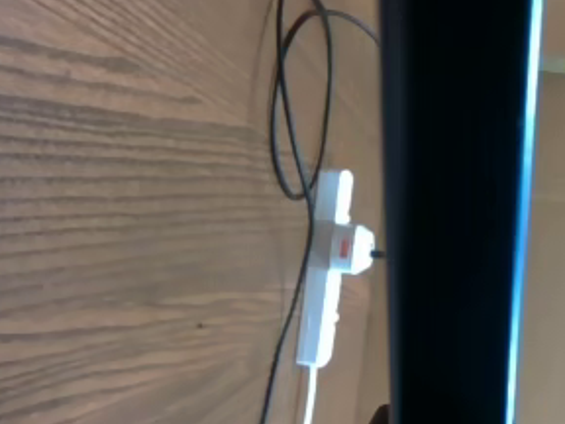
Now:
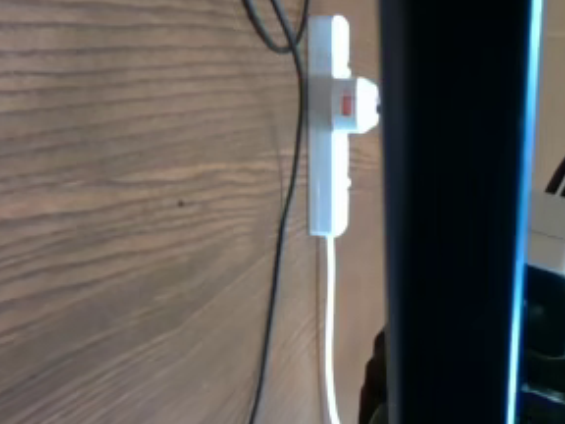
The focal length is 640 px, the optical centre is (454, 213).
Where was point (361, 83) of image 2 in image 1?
[359, 230]
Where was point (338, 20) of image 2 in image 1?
[344, 174]
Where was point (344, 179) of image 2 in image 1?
[333, 314]
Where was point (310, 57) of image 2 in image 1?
[318, 204]
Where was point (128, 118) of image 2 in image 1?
[175, 252]
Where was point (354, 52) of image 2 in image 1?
[355, 201]
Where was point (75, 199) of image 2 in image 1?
[127, 316]
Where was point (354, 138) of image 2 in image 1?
[346, 277]
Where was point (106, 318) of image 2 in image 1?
[128, 422]
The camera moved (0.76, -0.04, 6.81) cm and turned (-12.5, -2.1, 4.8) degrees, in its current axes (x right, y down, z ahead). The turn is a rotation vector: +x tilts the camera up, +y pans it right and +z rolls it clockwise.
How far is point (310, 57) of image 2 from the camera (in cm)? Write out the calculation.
Same point in image 1: (318, 204)
Lens distortion: small
With the camera's turn undone = (318, 204) rotated by (12.5, 2.1, -4.8) degrees = (333, 73)
Parallax in x = 333 − 310 = 23 px
Pixels from centre = 333 − 454 = -121 px
Depth = (focal length × move right − pixels from centre × move ahead) / parallax = (640 × 0.76 − (-121) × 6.81) / 23 = (486.4 − (-824.01)) / 23 = 1310.41 / 23 = 57.0 cm
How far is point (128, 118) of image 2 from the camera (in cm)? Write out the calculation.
Same point in image 1: (175, 252)
Lens distortion: small
With the camera's turn undone = (175, 252) rotated by (12.5, 2.1, -4.8) degrees = (199, 134)
Parallax in x = 199 − 128 = 71 px
Pixels from centre = 199 − 454 = -255 px
Depth = (focal length × move right − pixels from centre × move ahead) / parallax = (640 × 0.76 − (-255) × 6.81) / 71 = (486.4 − (-1736.55)) / 71 = 2222.95 / 71 = 31.3 cm
